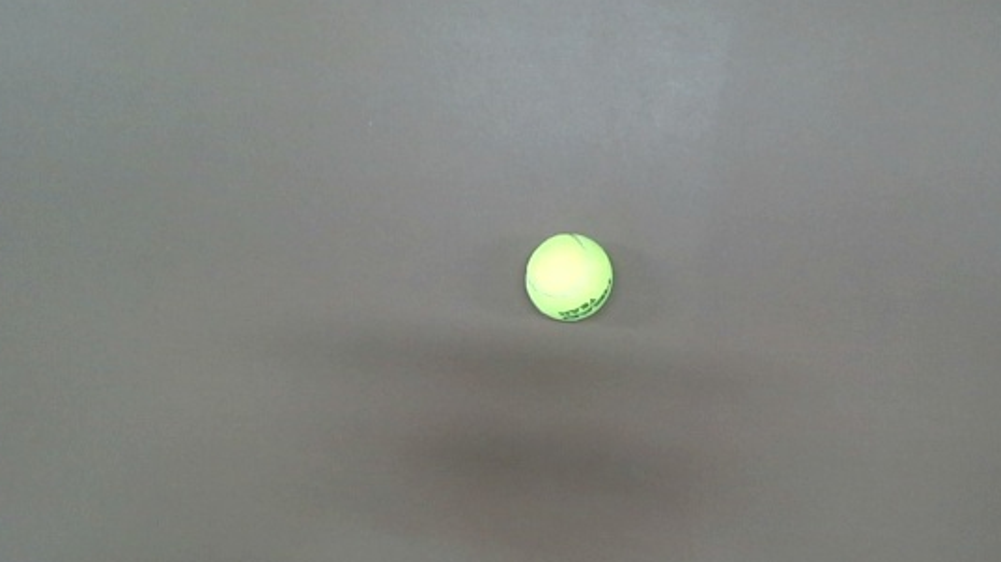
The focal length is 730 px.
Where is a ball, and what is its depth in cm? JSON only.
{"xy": [570, 277], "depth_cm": 53.4}
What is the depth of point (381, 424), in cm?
60.9
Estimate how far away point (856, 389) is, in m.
0.598
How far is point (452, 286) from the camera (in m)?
0.589
